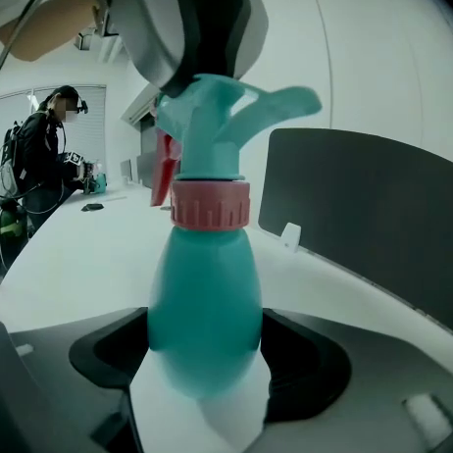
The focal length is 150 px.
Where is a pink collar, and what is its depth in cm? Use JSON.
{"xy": [211, 204], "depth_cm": 6.5}
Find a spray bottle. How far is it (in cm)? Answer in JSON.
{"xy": [205, 276], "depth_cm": 6.8}
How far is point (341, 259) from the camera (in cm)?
21.7
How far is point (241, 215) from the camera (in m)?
0.069
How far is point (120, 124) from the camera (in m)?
1.761
